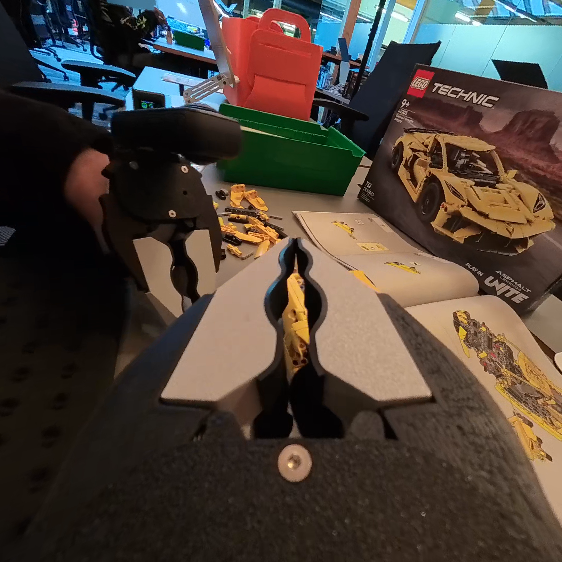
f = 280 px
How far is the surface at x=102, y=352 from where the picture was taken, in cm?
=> Approximately 22.3 cm
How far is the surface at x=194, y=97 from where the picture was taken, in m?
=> Approximately 0.913 m
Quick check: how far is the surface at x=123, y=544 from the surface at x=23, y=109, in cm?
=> Approximately 28.9 cm
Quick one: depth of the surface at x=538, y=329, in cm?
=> Approximately 37.7 cm
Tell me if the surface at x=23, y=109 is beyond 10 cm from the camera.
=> Yes
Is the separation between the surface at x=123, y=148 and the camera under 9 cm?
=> No
